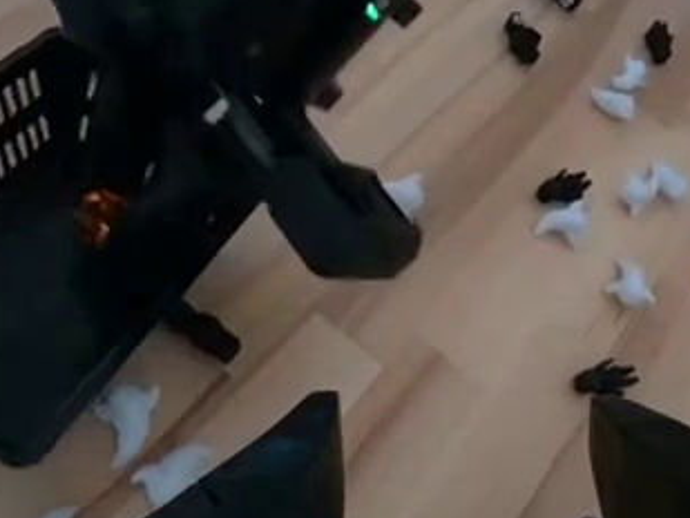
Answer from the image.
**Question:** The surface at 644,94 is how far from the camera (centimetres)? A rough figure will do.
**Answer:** Approximately 48 centimetres.

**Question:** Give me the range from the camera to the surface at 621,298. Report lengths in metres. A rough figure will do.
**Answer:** Its depth is about 0.39 metres.

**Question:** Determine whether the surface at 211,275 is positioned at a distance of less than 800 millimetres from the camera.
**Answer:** Yes

